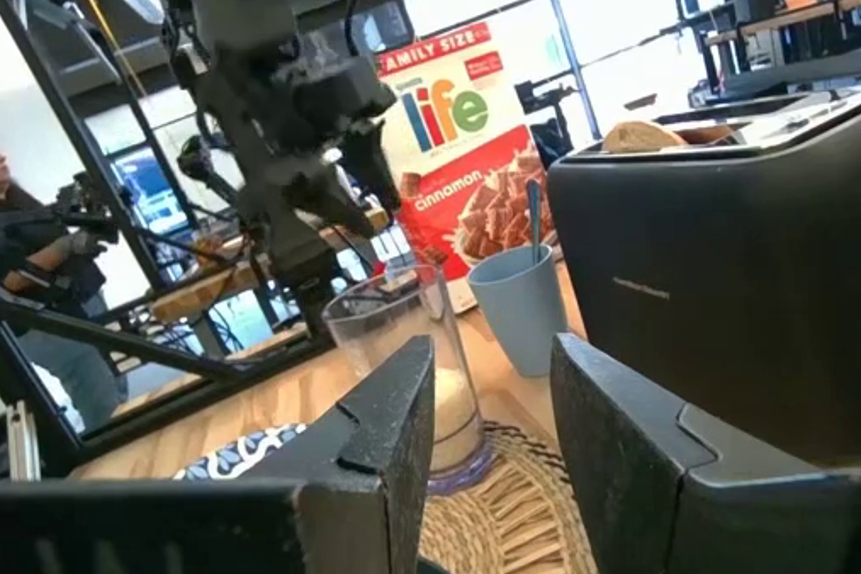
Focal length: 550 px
The estimated length of the blue cup is 12 centimetres.
The physical width of the blue cup comes out to 6 centimetres.
The distance from the camera to the blue cup is 46 centimetres.
